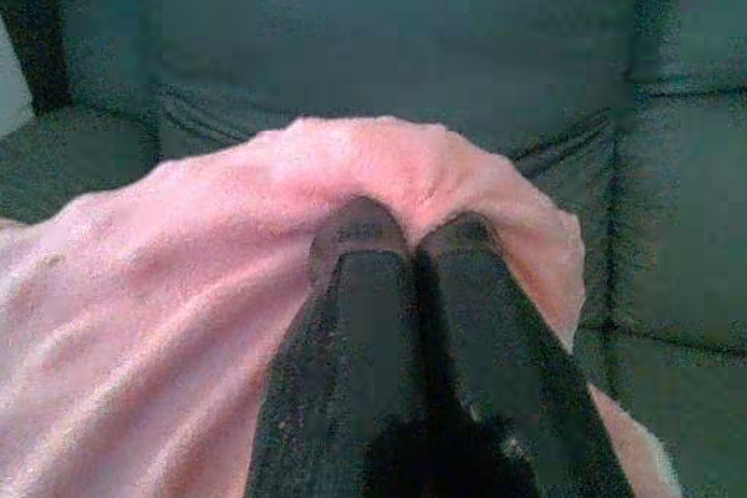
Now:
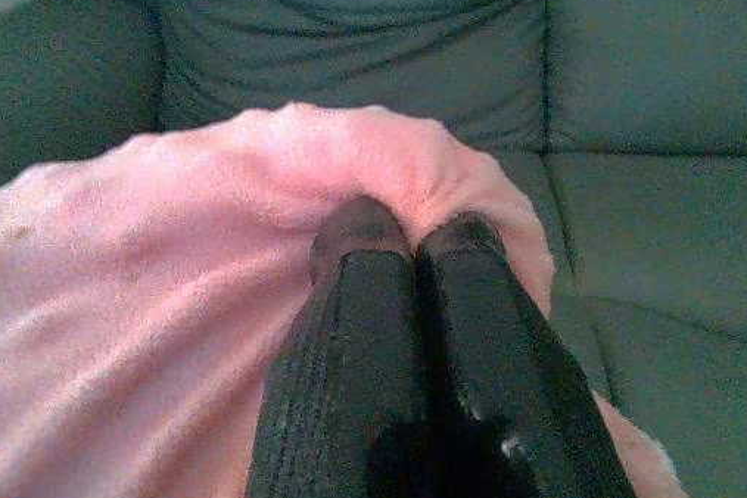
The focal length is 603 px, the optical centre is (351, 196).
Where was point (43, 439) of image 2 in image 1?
moved
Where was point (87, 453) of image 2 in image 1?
moved
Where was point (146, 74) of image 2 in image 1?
hidden
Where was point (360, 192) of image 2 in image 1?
moved
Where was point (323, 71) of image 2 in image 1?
hidden
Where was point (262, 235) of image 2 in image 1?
moved
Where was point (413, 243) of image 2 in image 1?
moved
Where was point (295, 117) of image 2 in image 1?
moved
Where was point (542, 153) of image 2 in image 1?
[602, 331]
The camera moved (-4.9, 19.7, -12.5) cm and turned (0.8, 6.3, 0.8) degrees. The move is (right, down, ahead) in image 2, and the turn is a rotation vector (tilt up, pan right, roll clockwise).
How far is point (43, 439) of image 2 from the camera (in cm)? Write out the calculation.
Match in image 1: it moved, so can't triangulate
Estimated depth ≈ 8.6 cm
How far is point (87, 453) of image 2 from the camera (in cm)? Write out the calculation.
Match in image 1: it moved, so can't triangulate
Estimated depth ≈ 8.6 cm
